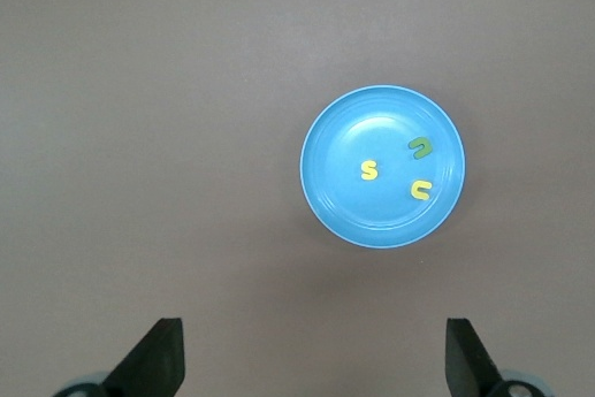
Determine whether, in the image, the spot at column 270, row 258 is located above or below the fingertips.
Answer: above
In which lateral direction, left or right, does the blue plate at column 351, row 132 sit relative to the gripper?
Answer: right
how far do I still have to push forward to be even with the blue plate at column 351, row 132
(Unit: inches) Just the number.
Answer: 15.3
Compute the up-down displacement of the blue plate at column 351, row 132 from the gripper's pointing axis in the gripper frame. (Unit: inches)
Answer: 2.4 up
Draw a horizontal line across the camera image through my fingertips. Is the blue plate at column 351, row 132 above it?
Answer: yes
